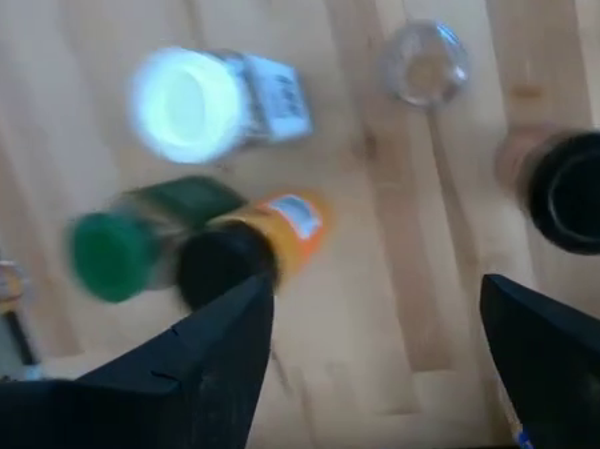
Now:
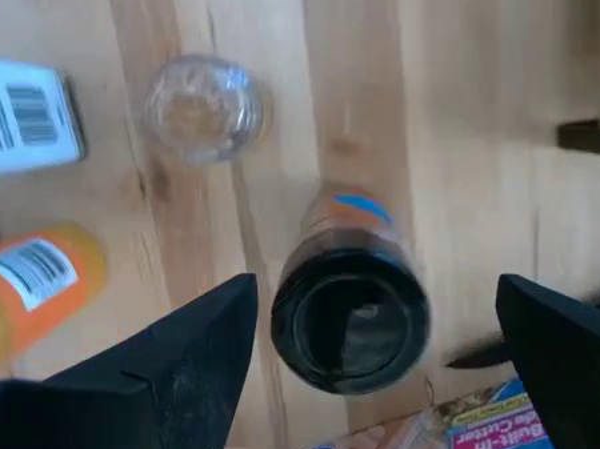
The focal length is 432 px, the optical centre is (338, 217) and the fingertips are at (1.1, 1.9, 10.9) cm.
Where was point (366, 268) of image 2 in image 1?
out of view
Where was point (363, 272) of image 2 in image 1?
out of view
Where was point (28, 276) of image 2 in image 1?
[296, 216]
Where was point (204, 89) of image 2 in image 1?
[434, 49]
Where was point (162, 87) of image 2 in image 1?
[404, 52]
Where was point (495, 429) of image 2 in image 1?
out of view
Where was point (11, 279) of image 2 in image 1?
[287, 217]
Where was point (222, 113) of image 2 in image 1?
[447, 68]
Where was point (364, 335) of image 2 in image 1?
out of view
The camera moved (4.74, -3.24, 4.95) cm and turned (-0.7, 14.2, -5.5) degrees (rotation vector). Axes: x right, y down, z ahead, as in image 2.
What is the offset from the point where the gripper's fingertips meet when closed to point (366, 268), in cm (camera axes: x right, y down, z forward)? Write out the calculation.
In image 1: out of view, so can't triangulate
Depth by eye ≈ 11.4 cm
Right of the camera = (x − centre x) × depth ÷ focal length = (366 − 338) × 11.4 ÷ 432 = 0.7 cm
Down from the camera = (y − centre y) × depth ÷ focal length = (268 − 217) × 11.4 ÷ 432 = 1.3 cm
Offset = (right, down, depth) − fingertips = (0.7, 1.3, 11.4) − (1.1, 1.9, 10.9) = (-0.4, -0.6, 0.5) cm
Between the fingers? maybe
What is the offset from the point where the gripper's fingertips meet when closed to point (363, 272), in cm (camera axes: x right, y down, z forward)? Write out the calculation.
In image 1: out of view, so can't triangulate
Depth by eye ≈ 11.3 cm
Right of the camera = (x − centre x) × depth ÷ focal length = (363 − 338) × 11.3 ÷ 432 = 0.7 cm
Down from the camera = (y − centre y) × depth ÷ focal length = (272 − 217) × 11.3 ÷ 432 = 1.4 cm
Offset = (right, down, depth) − fingertips = (0.7, 1.4, 11.3) − (1.1, 1.9, 10.9) = (-0.4, -0.5, 0.4) cm
Between the fingers? maybe
